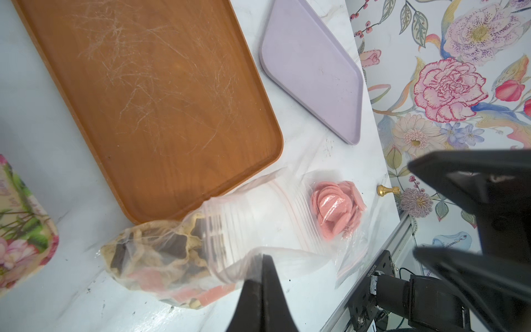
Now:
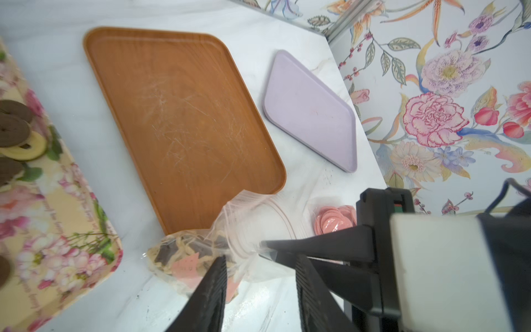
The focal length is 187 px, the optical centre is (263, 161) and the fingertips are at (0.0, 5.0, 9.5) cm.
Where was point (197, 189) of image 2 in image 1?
[170, 155]
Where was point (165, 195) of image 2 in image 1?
[124, 162]
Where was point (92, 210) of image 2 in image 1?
[5, 180]
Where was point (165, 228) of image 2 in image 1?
[125, 206]
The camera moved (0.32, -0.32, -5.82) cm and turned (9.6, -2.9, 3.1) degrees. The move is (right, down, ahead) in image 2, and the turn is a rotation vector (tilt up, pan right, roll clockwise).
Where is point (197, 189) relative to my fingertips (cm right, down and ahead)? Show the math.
Match in image 1: (170, 155)
Lens distortion: small
With the camera's turn undone = (170, 155) rotated by (-9.6, 2.9, -3.1) degrees = (181, 191)
Shift in x = 181 − 197 = -16 px
Pixels from centre = 181 − 263 = -82 px
Depth = (focal length × move right − pixels from centre × move ahead) / shift = (187 × 0.32 − (-82) × (-5.82)) / (-16) = (59.84 − 477.24) / (-16) = -417.4 / (-16) = 26.1 cm
Right of the camera ≈ -9.2 cm
Down from the camera ≈ 3.6 cm
Offset = (right, down, depth) − fingertips = (-9.2, 3.6, 26.1) − (0.0, 5.0, 9.5) = (-9.2, -1.4, 16.6) cm
Between the fingers? no
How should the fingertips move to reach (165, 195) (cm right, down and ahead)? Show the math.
Match in image 1: (124, 162)
Lens distortion: small
With the camera's turn undone = (124, 162) rotated by (-9.6, 2.9, -3.1) degrees = (137, 200)
Shift in x = 137 − 165 = -28 px
Pixels from centre = 137 − 263 = -126 px
Depth = (focal length × move right − pixels from centre × move ahead) / shift = (187 × 0.32 − (-126) × (-5.82)) / (-28) = (59.84 − 733.32) / (-28) = -673.48 / (-28) = 24.1 cm
Right of the camera ≈ -12.6 cm
Down from the camera ≈ 4.0 cm
Offset = (right, down, depth) − fingertips = (-12.6, 4.0, 24.1) − (0.0, 5.0, 9.5) = (-12.6, -1.0, 14.6) cm
Between the fingers? no
